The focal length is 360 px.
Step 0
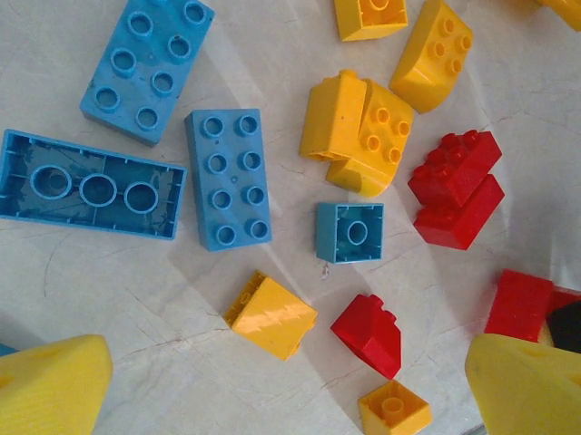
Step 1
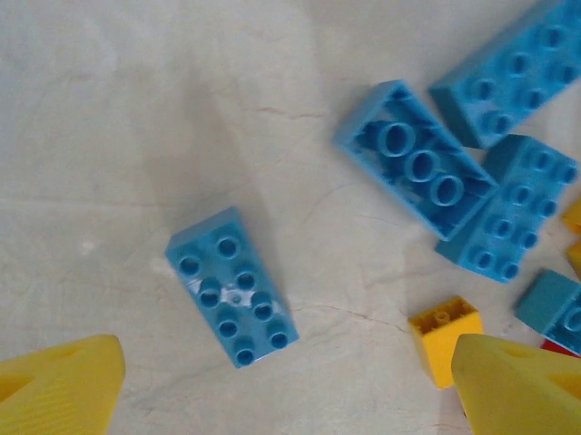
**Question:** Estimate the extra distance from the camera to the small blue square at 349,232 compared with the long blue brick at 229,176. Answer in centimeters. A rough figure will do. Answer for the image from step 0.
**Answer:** 3 cm

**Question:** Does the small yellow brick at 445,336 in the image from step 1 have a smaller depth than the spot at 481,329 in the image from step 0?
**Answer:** yes

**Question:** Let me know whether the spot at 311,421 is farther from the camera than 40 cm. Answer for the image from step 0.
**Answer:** no

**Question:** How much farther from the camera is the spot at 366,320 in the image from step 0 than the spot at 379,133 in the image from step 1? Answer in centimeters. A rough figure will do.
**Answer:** 7 cm

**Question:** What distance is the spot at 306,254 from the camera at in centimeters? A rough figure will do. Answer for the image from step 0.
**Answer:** 20 cm

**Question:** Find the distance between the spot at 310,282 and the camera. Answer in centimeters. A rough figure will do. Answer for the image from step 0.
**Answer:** 21 cm

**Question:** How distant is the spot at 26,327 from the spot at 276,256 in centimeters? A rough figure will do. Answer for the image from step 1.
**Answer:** 12 cm

